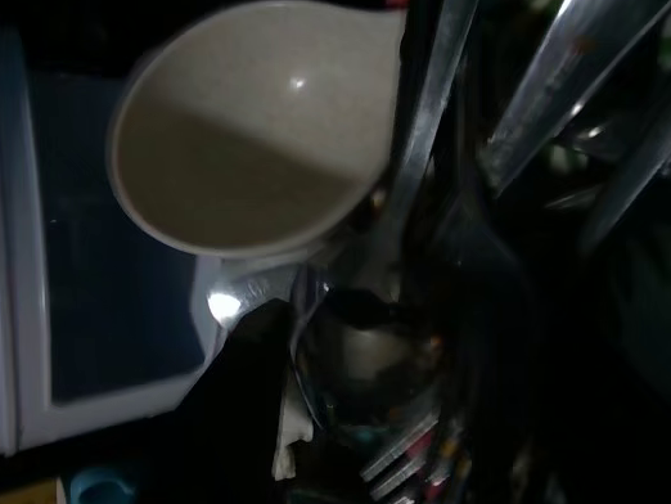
Input: Using depth, how far is the spot at pixel [280, 404] from the spot at pixel [22, 239]? Round it. Tell me briefly.
Output: About 22 cm apart.
Input: Using depth, how far is the spot at pixel [413, 223] from the spot at pixel [17, 350]? Round it. Tell me briefly.
Output: About 23 cm apart.
Input: Using depth, how far is the spot at pixel [31, 373] from the spot at pixel [284, 148]? Round it. Tell me briefly.
Output: About 18 cm apart.
